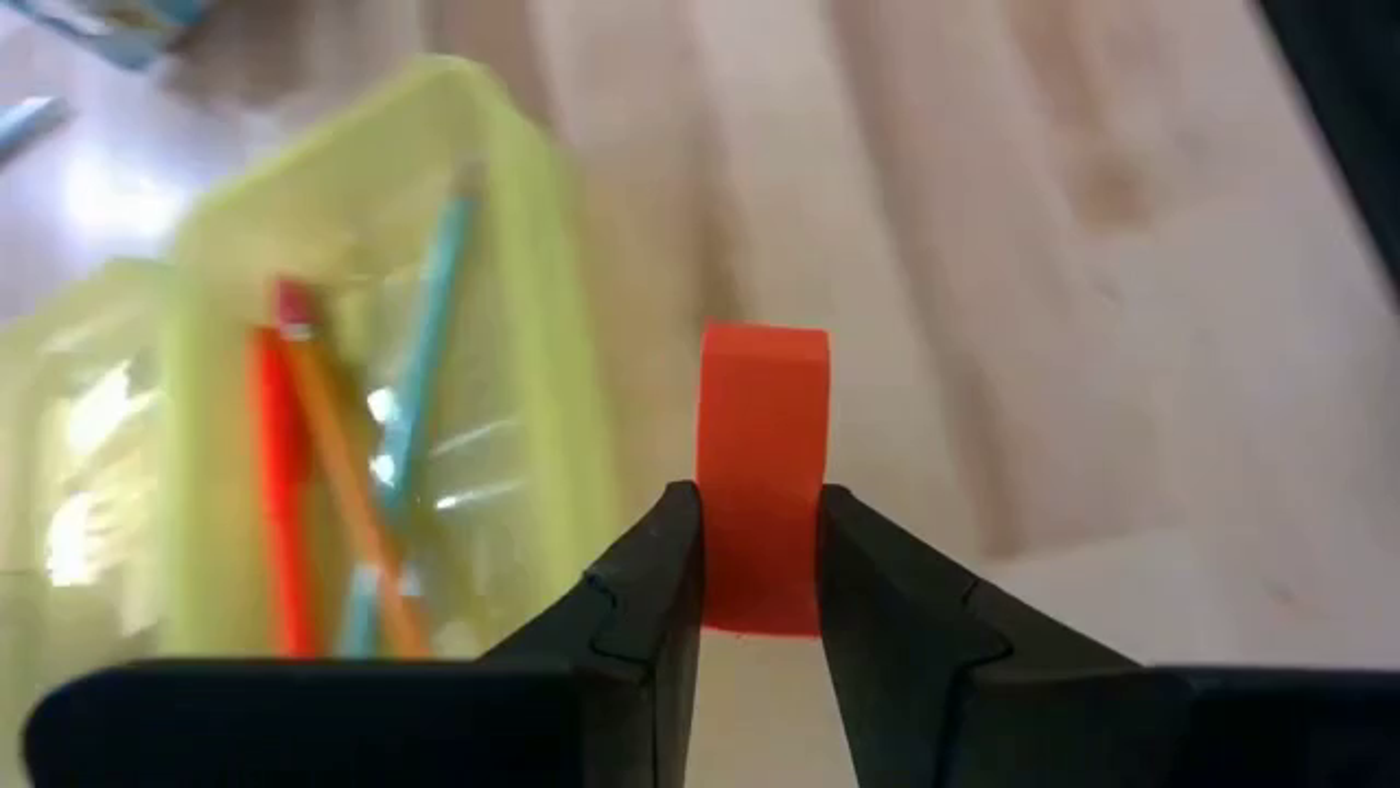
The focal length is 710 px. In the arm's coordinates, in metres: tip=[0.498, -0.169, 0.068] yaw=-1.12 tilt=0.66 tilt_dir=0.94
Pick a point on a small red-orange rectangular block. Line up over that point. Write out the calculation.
Small red-orange rectangular block: at (764, 476)
Spot straight below the gripper: (770, 523)
Error right in the picture ≈ 0.002 m
Error up in the picture ≈ 0.007 m
Picture right, in the arm's axes = (cos(yaw), sin(yaw)) = (cos(-1.12), sin(-1.12)) = (0.436, -0.900)
Picture up, in the arm's axes = (-sin(yaw), cos(yaw)) = (0.900, 0.436)
Move = error right × picture right + error up × picture up = 0.002 × (0.436, -0.900) + 0.007 × (0.900, 0.436) = (0.007, 0.001) m
Target = tip + move = (0.498, -0.169) + (0.007, 0.001) = (0.505, -0.168) m
Length of the move = √(0.007² + 0.001²) = 0.007 m
Lined up before the move (within 0.02 m)? 0.007 < 0.02, so yes
